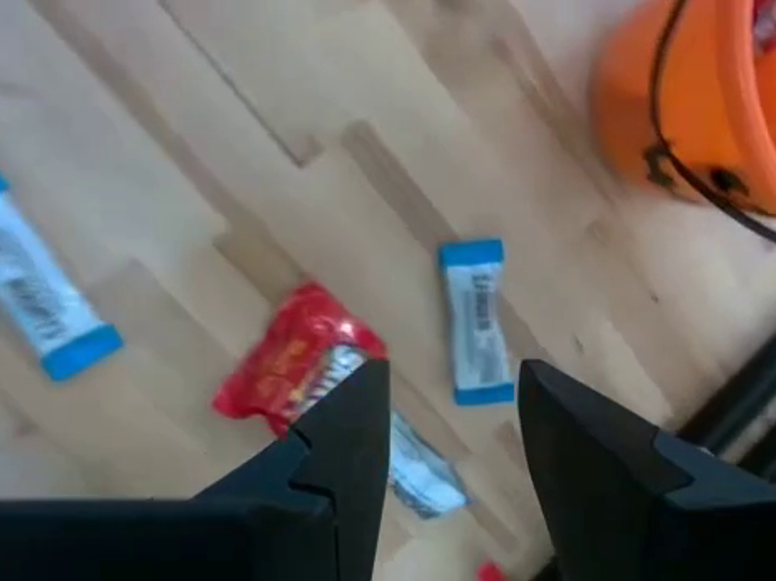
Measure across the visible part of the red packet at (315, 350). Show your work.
True size ≈ 6.6 cm
Endpoints: (261, 414), (348, 313)
Size in pixels = √((348 − 261)² + (414 − 313)²) = 133 px
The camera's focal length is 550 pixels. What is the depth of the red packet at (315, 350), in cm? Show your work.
Distance from the camera = focal length × true size / size in pixels = 550 × 6.6 / 133 = 27.3 cm
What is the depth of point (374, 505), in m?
0.083
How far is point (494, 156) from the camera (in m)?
0.300
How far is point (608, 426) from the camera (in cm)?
7.7
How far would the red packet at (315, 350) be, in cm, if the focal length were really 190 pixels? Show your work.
Distance from the camera = focal length × true size / size in pixels = 190 × 6.6 / 133 = 9.4 cm
